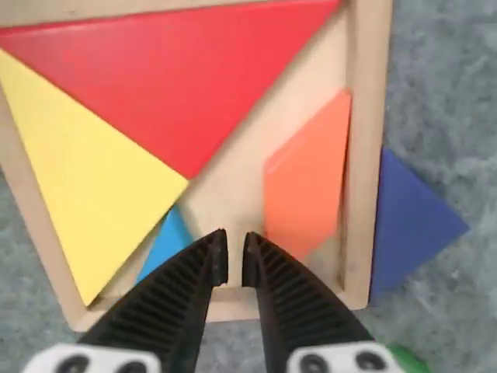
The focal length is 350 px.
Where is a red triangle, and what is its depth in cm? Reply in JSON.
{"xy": [179, 78], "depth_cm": 11.2}
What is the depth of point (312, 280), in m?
0.100
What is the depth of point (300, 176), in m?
0.128
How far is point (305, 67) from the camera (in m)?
0.116
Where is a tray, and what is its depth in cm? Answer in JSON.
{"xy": [365, 116], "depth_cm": 11.9}
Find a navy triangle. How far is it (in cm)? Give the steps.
Pixel: (411, 221)
Opposite edges: (376, 226), (462, 233)
Apparent size = √((462 − 376)² + (233 − 226)²) = 86 px
Actual size ≈ 3.4 cm
Distance from the camera = focal length × actual size ÷ apparent size = 350 × 3.4 ÷ 86 = 13.8 cm
